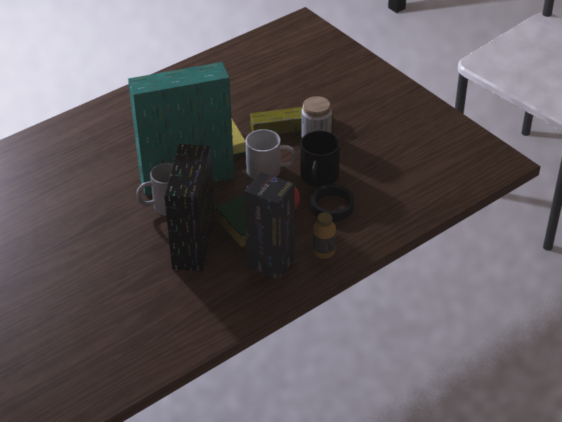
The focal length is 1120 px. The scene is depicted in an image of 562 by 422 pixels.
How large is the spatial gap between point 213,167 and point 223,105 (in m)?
0.168

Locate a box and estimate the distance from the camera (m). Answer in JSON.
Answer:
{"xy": [183, 117], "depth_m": 2.371}

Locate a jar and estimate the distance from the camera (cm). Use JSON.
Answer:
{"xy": [316, 115], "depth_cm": 254.0}

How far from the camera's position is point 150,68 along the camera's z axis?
13.083ft

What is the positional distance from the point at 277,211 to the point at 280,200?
2.4cm

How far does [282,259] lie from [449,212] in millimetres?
409

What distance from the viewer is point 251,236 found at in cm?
225.0

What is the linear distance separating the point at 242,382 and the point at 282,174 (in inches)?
26.81

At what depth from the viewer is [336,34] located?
2945 mm

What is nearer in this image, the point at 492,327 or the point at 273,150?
the point at 273,150

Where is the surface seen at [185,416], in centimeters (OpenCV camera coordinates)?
(-24.4, 52.4, 286.7)

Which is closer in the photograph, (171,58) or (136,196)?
(136,196)

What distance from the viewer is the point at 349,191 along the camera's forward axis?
2.453 m

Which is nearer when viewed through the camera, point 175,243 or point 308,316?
point 175,243

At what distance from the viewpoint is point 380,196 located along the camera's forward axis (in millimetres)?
2476

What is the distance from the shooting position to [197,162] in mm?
2247

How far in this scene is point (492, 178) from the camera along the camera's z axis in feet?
8.258

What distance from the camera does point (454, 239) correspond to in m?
3.335

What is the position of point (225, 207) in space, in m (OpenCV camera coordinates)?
(-0.118, -0.008, 2.398)
